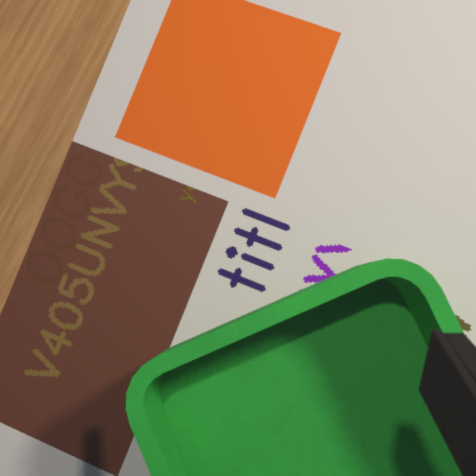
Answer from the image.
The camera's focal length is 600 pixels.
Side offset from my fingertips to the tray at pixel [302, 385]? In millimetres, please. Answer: Right 45 millimetres
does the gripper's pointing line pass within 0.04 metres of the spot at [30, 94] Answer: No
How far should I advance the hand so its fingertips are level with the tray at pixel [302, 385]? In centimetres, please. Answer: 8.6 centimetres
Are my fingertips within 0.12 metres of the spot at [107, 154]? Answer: No
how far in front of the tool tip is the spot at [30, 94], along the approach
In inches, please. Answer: 6.4 inches
